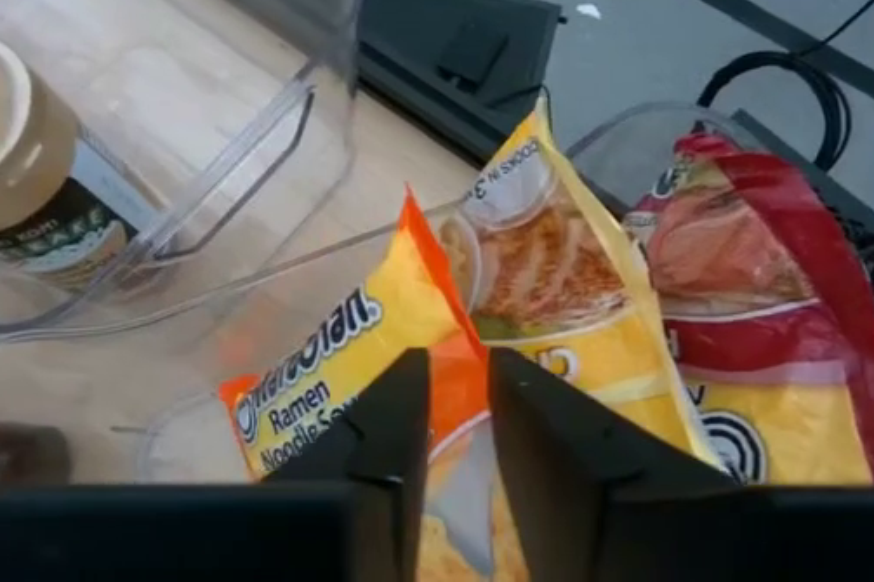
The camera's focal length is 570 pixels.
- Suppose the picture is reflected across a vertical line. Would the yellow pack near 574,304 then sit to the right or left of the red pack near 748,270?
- right
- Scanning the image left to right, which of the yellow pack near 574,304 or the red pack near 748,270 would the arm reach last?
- the red pack
